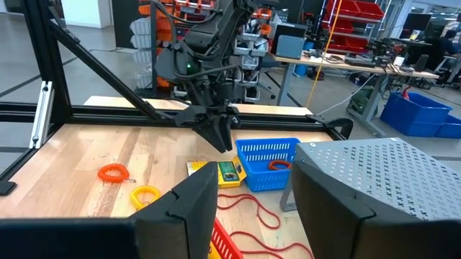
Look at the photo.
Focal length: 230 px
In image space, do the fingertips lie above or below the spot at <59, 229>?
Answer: The fingertips appear above the spot at <59, 229> in the image.
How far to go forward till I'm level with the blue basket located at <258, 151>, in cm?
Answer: Around 37 centimeters forward.
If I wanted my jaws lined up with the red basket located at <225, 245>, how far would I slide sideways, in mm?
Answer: Close to 19 millimeters to the left.
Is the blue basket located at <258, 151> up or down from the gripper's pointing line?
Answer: It's down.
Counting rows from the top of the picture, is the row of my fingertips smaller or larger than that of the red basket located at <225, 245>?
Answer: The row number is smaller for the fingertips.
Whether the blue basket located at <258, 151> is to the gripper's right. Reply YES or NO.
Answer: YES.
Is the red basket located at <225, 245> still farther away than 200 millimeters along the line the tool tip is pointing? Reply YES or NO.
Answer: NO.
